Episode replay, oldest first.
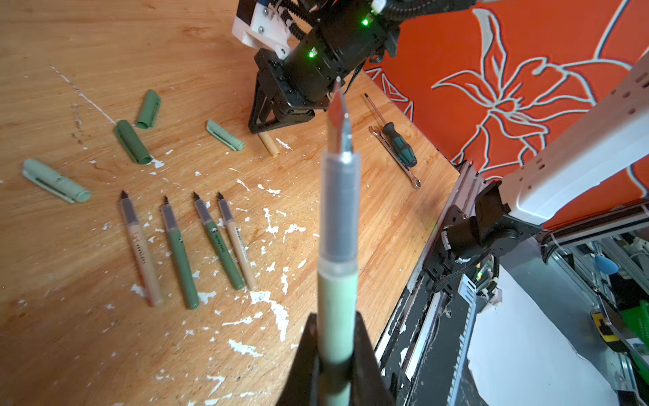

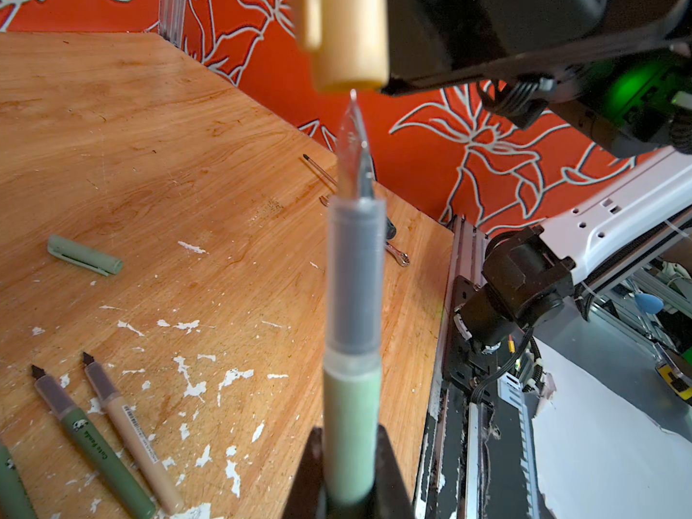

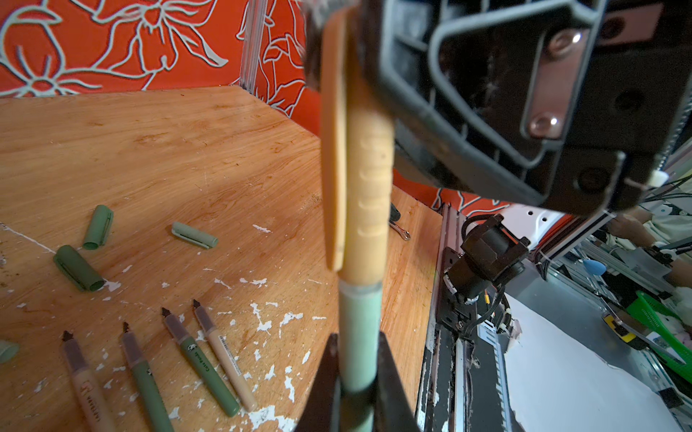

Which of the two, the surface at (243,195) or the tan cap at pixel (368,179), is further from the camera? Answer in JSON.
{"estimate": "surface at (243,195)"}

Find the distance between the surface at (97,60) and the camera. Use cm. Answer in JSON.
{"estimate_cm": 45.8}

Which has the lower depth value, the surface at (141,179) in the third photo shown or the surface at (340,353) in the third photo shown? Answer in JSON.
{"estimate": "surface at (340,353) in the third photo shown"}

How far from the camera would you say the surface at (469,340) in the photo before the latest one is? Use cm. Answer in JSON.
{"estimate_cm": 42.8}

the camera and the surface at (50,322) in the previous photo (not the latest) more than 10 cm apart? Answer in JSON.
{"estimate": true}

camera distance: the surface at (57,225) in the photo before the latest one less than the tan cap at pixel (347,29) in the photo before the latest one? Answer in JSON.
{"estimate": false}

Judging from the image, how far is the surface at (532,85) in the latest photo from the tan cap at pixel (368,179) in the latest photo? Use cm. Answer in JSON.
{"estimate_cm": 6.1}

